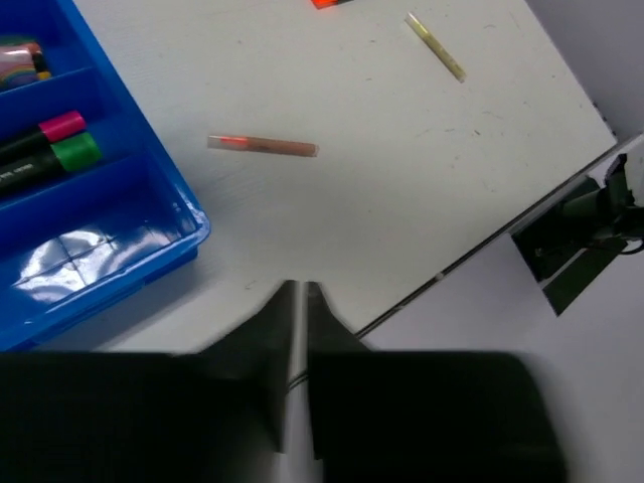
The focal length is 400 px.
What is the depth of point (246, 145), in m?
0.411
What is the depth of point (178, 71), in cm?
40.9
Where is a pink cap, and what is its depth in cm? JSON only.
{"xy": [63, 126], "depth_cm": 33.1}
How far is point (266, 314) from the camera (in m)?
0.108
